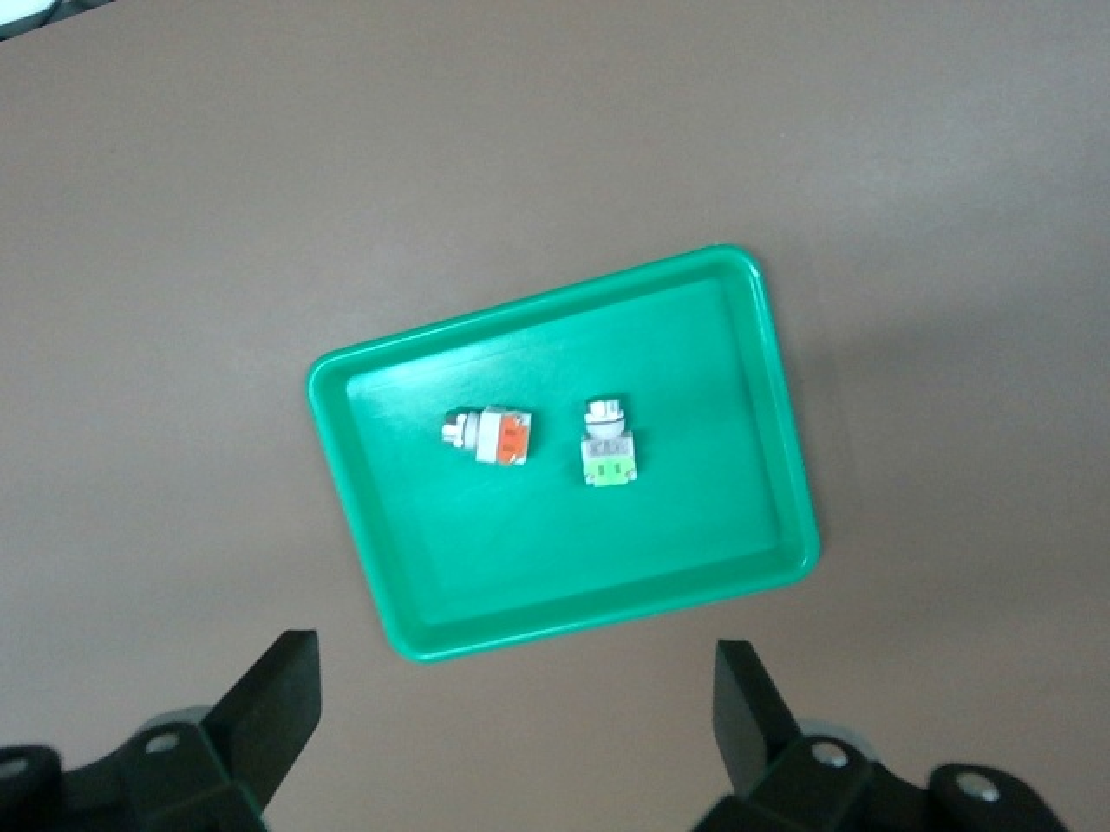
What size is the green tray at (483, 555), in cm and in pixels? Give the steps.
Physical size ≈ 33.5 cm
Edge pixels: (347, 516), (788, 405)
Size in pixels = √((788 − 347)² + (516 − 405)²) = 455 px
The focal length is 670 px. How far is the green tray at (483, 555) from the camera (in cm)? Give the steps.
Distance = focal length × physical size / size in pixels = 670 × 33.5 / 455 = 49.3 cm
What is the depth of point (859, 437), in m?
0.500
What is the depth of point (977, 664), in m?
0.525
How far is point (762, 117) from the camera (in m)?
0.464
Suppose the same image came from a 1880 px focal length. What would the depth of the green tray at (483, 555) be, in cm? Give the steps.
Distance = focal length × physical size / size in pixels = 1880 × 33.5 / 455 = 138.4 cm
